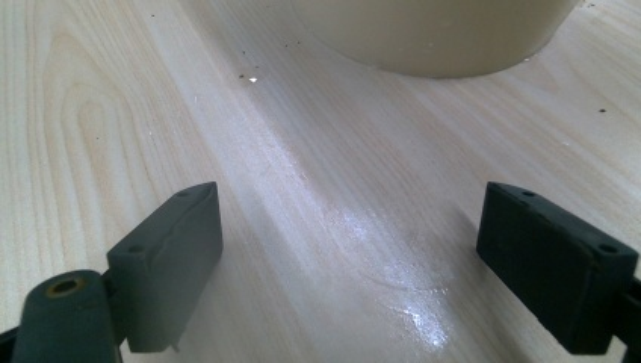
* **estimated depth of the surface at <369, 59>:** 139 millimeters
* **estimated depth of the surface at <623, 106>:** 129 millimeters
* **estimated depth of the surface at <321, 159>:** 119 millimeters
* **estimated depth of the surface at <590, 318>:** 61 millimeters
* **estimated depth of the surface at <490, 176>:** 115 millimeters
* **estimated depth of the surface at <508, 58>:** 134 millimeters
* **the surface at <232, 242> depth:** 104 millimeters
